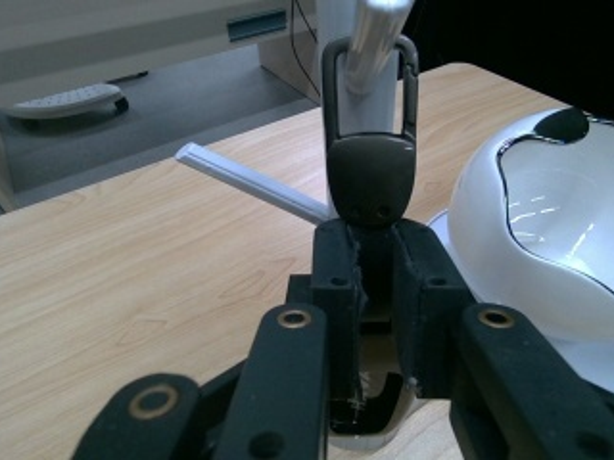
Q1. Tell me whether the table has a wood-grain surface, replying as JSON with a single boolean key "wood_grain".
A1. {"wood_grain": true}

Q2. Estimate how far from the lens the white bowl at pixel (593, 221) is. (in centimeters)
A2. 26.4 centimetres

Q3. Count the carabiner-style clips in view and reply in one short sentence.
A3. There is one carabiner-style clip.

Q4. how far is the white bowl at pixel (593, 221) from the spot at (319, 395) in real life
(in centimeters)
A4. 28.2 centimetres

Q5. Depth to the spot at (79, 269), please. (in centimeters)
A5. 32.1 centimetres

Q6. I need to know: is the spot at (603, 183) nearer the camera than the spot at (551, 299) is?
A6. No

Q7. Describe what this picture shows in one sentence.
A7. A black robotic gripper holds a dark metal clip by a shiny metal rod above a light wood-grain table, with a glossy white rounded object on the right.

